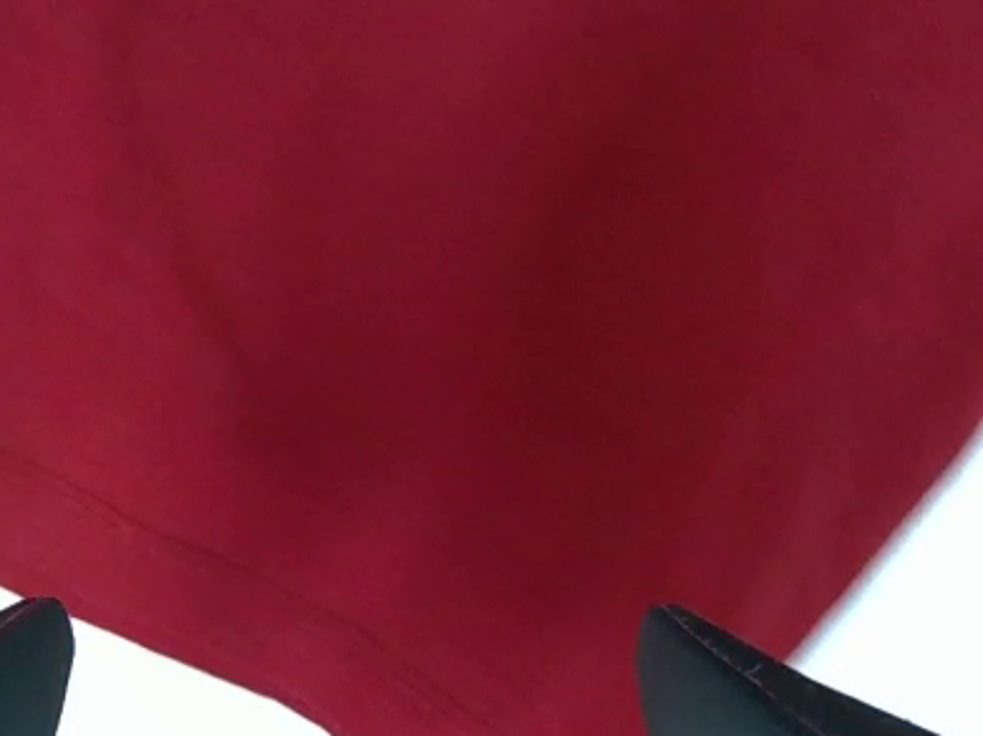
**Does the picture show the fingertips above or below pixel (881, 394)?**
below

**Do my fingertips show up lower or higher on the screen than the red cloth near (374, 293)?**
lower

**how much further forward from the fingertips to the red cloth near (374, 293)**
7.7 cm

